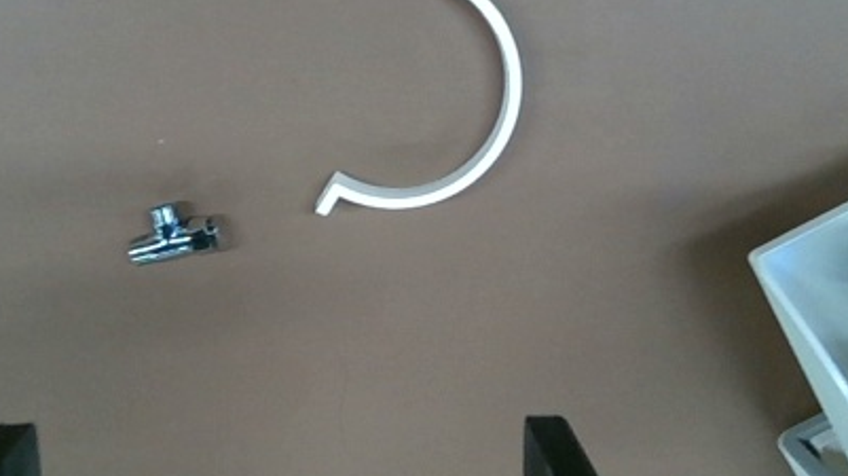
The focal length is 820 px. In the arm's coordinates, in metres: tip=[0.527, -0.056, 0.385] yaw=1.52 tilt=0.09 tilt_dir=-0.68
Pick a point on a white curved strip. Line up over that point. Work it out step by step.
White curved strip: pixel (512, 83)
Where the gripper would land: (353, 127)
Gap right in the image ≈ 0.104 m
Gap up in the image ≈ 0.029 m
Image right, in the arm's axes = (cos(yaw), sin(yaw)) = (cos(1.52), sin(1.52)) = (0.051, 0.999)
Image up, in the arm's axes = (-sin(yaw), cos(yaw)) = (-0.999, 0.051)
Move = gap right × image right + gap up × image up = 0.104 × (0.051, 0.999) + 0.029 × (-0.999, 0.051) = (-0.024, 0.105) m
Goal = tip + move = (0.527, -0.056) + (-0.024, 0.105) = (0.503, 0.049) m
Length of the move = √((-0.024)² + 0.105²) = 0.108 m
Already lined up (within 0.02 m)? 0.108 ≥ 0.02, so no
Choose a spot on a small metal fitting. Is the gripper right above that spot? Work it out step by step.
Small metal fitting: pixel (174, 235)
Where the gripper would land: (353, 127)
Gap right in the image ≈ -0.122 m
Gap up in the image ≈ -0.069 m
Image right, in the arm's axes = (cos(yaw), sin(yaw)) = (cos(1.52), sin(1.52)) = (0.051, 0.999)
Image up, in the arm's axes = (-sin(yaw), cos(yaw)) = (-0.999, 0.051)
Move = gap right × image right + gap up × image up = -0.122 × (0.051, 0.999) + (-0.069) × (-0.999, 0.051) = (0.063, -0.125) m
Goal = tip + move = (0.527, -0.056) + (0.063, -0.125) = (0.590, -0.181) m
Length of the move = √(0.063² + (-0.125)²) = 0.140 m
Lined up (within 0.02 m)? 0.140 ≥ 0.02, so no
